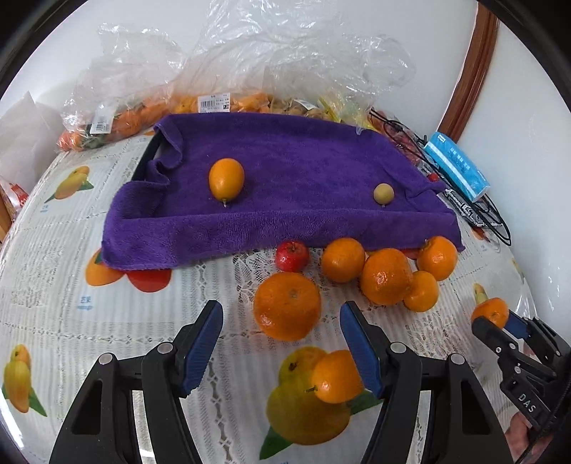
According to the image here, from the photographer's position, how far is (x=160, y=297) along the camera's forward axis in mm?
130

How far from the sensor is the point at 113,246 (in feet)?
0.405

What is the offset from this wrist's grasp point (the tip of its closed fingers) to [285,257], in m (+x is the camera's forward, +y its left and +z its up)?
(0.020, -0.003, 0.028)

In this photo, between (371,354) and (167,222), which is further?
(167,222)

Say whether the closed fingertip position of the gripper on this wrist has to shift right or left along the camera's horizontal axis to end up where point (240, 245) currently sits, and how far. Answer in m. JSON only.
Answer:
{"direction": "left", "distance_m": 0.028}

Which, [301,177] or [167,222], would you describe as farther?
[301,177]

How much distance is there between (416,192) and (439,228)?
2.64 inches

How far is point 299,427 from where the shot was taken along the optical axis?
93mm

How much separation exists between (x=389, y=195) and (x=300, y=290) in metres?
0.171

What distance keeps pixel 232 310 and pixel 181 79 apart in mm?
295

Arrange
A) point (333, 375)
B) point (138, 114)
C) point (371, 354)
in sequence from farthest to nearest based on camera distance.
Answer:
point (138, 114) > point (333, 375) > point (371, 354)

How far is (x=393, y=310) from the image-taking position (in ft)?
0.515

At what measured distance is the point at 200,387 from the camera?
0.335 ft

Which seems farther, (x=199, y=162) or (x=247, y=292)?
(x=199, y=162)

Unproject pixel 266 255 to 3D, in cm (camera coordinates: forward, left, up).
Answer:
(16.7, 1.1, -0.6)

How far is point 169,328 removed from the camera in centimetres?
11.9

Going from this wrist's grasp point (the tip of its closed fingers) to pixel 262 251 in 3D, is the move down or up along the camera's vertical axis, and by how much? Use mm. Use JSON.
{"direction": "up", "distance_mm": 32}

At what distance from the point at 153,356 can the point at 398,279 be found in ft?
0.489

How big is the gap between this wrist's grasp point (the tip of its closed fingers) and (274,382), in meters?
0.049

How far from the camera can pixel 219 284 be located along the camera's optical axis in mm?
146

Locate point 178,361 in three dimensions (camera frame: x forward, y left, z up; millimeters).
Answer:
(66, 38, -42)

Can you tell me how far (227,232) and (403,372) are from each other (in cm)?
12.3

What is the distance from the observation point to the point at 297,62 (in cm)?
23.4

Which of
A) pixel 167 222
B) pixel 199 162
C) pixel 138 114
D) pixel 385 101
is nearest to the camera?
pixel 167 222

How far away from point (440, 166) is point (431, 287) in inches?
13.76

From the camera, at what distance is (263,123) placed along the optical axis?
0.269 m

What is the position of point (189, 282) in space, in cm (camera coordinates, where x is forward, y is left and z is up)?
(14.2, 6.4, -2.4)
